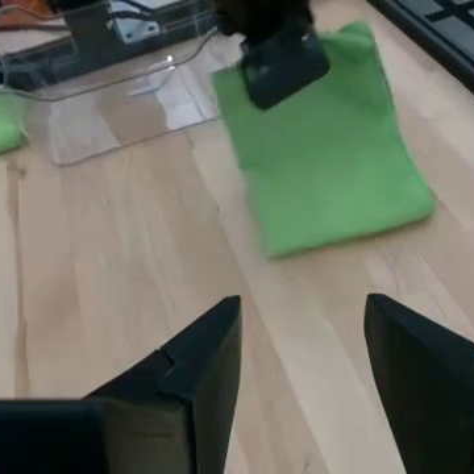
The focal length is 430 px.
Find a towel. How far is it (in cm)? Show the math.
Position in the image: (328, 158)
Opposite edges: (241, 169), (397, 117)
Size in the image = √((397 − 241)² + (169 − 117)²) = 164 px
True size ≈ 15.0 cm
Distance from the camera = focal length × true size / size in the image = 430 × 15.0 / 164 = 39.3 cm
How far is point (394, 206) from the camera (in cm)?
36.8
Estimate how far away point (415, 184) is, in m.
0.375
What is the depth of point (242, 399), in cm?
30.4
